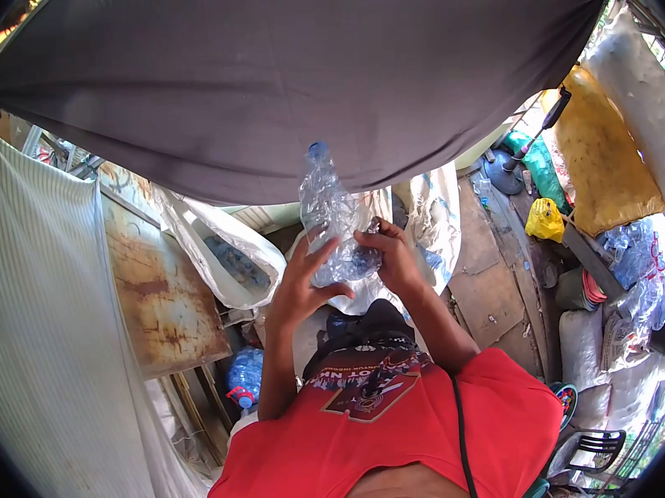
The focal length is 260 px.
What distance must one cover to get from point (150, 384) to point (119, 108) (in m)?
0.94

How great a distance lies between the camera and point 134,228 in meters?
0.76

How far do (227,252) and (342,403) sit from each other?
3.585 ft

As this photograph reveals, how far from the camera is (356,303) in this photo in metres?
1.34

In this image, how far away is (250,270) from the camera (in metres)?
1.25

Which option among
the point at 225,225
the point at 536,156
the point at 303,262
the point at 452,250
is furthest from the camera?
the point at 536,156

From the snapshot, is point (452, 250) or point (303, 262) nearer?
point (303, 262)

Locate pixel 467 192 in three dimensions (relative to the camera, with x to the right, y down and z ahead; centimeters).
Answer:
(93.7, -37.7, 156.6)

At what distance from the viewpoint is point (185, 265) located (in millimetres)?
1135

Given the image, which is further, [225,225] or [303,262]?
[225,225]

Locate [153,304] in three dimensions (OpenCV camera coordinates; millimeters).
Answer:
(-650, 213, 748)

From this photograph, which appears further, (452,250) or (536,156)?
(536,156)

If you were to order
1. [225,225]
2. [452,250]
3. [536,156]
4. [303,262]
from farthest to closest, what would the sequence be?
1. [536,156]
2. [452,250]
3. [225,225]
4. [303,262]

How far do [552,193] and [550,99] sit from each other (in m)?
0.79

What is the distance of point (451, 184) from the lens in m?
1.03

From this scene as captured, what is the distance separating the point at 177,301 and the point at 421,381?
101.8 centimetres

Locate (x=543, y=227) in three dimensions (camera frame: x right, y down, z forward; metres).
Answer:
(1.559, -0.130, 1.406)

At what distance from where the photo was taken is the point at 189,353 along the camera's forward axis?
849 millimetres

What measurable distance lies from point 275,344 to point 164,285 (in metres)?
0.80

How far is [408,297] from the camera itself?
1.230 ft

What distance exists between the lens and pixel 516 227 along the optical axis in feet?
5.11

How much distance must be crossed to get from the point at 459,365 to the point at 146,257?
41.68 inches

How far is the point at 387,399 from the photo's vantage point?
27.6cm
